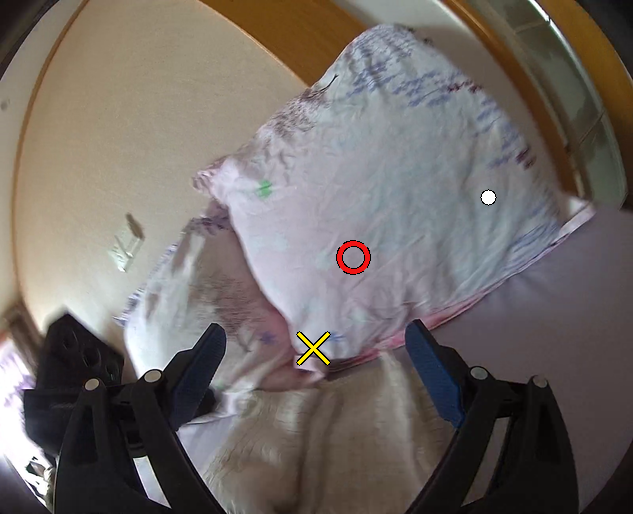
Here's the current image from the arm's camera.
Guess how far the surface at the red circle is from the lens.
22.7 centimetres
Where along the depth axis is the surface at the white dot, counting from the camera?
16.9 centimetres
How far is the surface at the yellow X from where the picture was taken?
29.9 centimetres
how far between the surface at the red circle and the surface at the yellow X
14.3 centimetres
